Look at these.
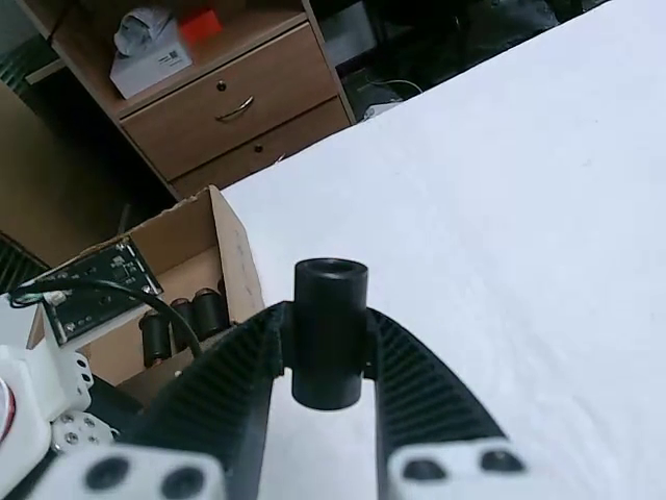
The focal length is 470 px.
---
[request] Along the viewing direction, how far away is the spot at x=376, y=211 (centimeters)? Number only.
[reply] 32.6
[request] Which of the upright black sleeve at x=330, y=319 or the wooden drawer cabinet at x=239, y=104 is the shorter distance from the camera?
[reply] upright black sleeve
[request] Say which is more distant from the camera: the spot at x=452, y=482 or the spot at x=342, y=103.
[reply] spot at x=342, y=103
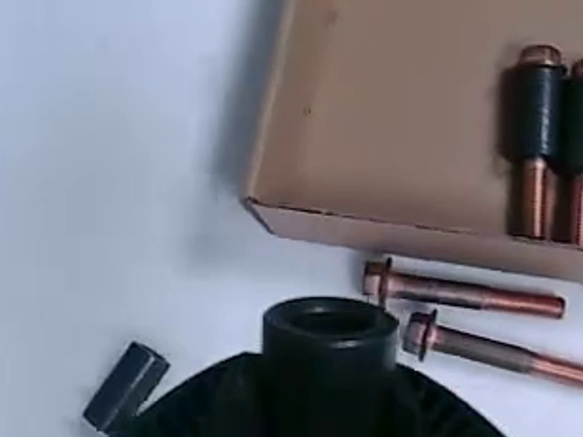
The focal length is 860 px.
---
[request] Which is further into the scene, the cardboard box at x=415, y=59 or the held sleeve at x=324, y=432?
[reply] cardboard box
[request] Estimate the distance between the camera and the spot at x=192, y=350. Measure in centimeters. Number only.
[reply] 33.7
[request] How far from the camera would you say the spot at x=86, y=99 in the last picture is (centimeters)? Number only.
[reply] 37.1
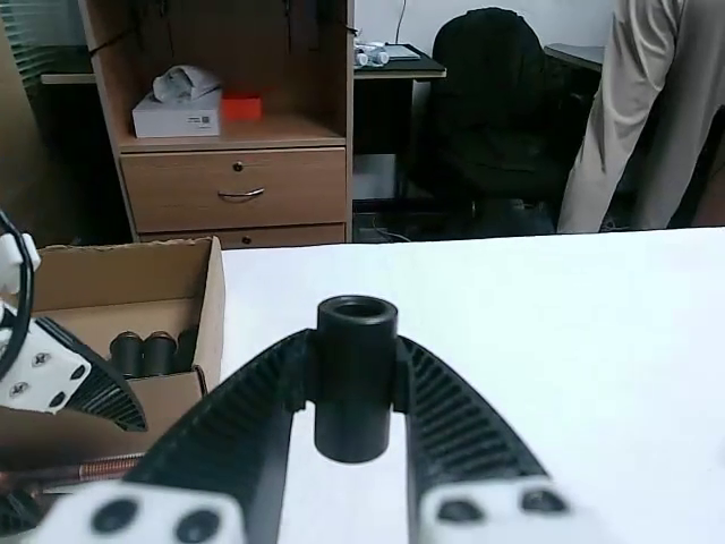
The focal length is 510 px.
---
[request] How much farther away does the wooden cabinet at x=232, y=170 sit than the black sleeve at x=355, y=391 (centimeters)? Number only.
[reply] 83.9
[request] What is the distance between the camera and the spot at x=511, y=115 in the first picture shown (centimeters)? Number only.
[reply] 33.4
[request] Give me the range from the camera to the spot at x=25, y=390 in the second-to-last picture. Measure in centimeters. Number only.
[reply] 34.9
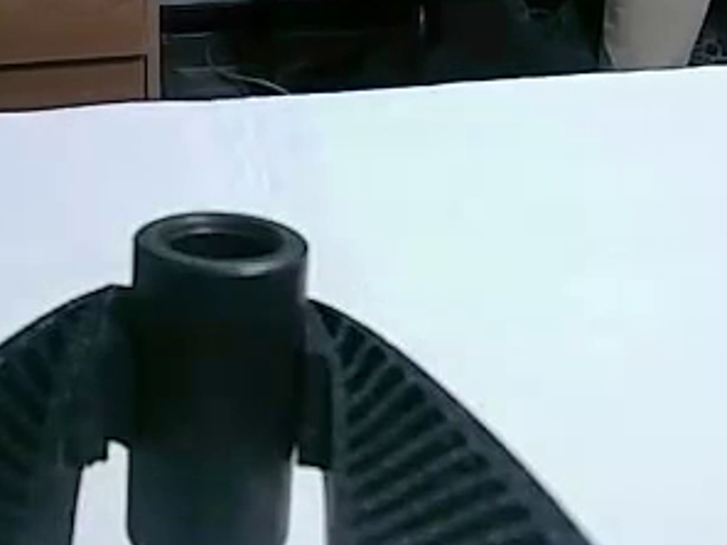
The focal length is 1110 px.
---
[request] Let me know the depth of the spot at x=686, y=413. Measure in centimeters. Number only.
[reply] 31.5
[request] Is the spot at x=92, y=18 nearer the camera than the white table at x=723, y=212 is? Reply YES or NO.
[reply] NO
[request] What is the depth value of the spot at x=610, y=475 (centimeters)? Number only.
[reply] 29.6
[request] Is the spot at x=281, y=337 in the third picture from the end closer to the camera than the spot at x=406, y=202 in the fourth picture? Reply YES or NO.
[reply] YES
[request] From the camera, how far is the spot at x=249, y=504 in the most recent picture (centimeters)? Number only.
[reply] 13.5
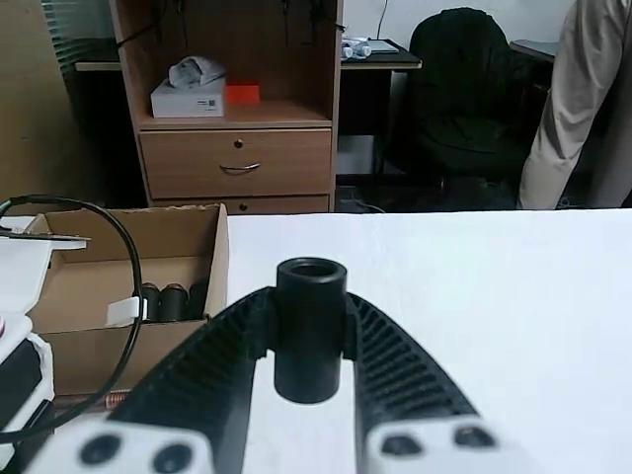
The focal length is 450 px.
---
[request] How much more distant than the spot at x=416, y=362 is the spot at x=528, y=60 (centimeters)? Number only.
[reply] 123.9
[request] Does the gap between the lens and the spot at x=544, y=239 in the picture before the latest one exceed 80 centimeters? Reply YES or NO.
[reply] NO
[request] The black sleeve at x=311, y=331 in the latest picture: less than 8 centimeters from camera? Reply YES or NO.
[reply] NO
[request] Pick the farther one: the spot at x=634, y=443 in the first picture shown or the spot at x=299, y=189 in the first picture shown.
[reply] spot at x=299, y=189 in the first picture shown
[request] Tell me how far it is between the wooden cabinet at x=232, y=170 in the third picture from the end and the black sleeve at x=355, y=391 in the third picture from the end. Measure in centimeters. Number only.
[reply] 89.6
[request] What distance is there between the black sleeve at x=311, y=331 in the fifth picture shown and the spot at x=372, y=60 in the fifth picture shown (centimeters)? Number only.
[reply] 118.2
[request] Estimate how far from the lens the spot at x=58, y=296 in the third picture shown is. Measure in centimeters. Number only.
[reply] 35.3
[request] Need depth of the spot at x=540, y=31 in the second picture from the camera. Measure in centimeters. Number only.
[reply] 33.0
